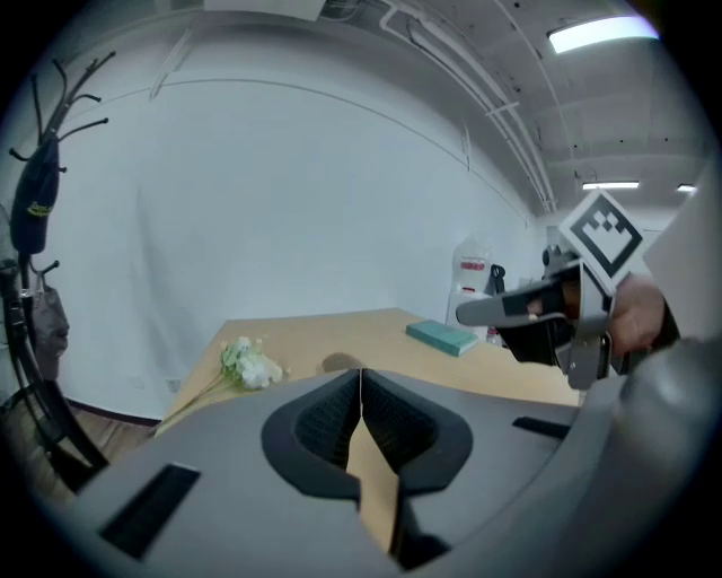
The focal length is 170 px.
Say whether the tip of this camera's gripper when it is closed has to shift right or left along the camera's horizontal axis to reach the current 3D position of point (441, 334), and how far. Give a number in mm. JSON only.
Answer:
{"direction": "right", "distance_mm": 318}

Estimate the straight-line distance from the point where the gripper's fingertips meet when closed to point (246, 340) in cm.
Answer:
42.6

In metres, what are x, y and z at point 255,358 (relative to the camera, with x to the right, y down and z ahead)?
(-0.257, 0.174, 0.360)

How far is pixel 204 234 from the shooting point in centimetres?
65.0

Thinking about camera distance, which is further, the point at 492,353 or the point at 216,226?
the point at 216,226

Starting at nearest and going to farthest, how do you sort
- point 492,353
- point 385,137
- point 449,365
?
point 449,365 → point 492,353 → point 385,137

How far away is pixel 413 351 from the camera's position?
0.580m

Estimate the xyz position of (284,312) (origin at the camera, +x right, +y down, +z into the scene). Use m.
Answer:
(-0.419, 0.137, 0.887)

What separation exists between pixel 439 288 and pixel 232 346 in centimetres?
149.1

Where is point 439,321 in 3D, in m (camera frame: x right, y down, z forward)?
(0.738, 0.321, 1.511)

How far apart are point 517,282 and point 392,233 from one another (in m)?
3.148

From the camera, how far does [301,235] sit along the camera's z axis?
874 millimetres

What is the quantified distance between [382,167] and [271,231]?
85.5 centimetres

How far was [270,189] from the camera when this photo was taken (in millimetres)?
763

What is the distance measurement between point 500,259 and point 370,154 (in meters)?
2.263

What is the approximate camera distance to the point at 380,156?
1.018 meters

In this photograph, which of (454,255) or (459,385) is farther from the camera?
(454,255)

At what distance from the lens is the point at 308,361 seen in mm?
488

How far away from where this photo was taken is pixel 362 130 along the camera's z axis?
93.3cm

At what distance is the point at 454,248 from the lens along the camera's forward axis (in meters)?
1.476

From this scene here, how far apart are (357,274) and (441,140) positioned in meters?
1.608

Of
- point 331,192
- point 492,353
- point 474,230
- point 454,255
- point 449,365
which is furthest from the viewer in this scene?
point 474,230

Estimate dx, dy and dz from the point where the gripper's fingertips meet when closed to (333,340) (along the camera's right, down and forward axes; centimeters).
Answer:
(-11.7, 15.6, 54.0)

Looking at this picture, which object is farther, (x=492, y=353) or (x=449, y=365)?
(x=492, y=353)

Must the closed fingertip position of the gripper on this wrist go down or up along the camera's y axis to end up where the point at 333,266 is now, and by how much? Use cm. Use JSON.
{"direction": "up", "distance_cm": 17.1}

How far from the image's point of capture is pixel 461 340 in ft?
1.910

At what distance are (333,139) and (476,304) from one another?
3.986ft
